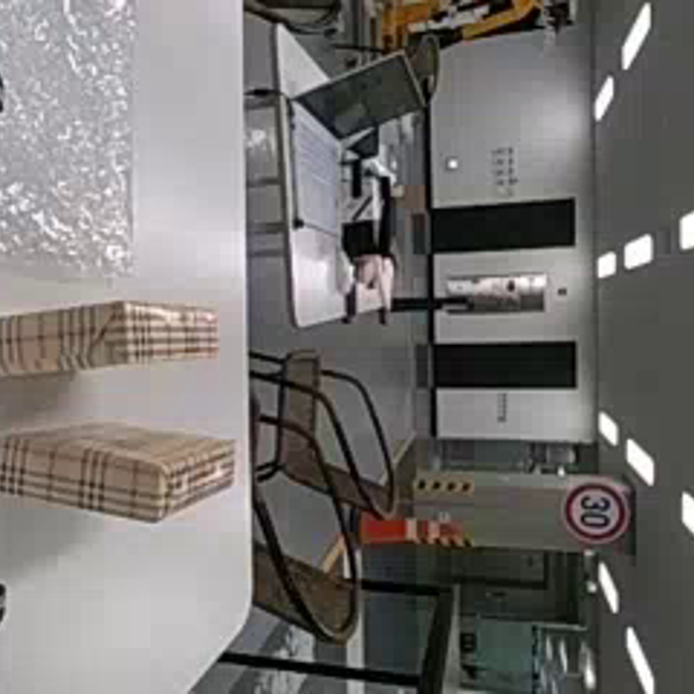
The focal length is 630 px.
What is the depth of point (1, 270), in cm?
36.0
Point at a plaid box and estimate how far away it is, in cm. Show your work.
Position in the image: (120, 333)
Edges: (83, 308), (89, 369)
Span in pixels = √((89 − 83)² + (369 − 308)²) = 61 px
Real span ≈ 2.9 cm
Depth = focal length × real span ÷ span in pixels = 630 × 2.9 ÷ 61 = 30.0 cm
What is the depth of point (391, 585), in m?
2.126
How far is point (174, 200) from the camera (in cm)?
56.7
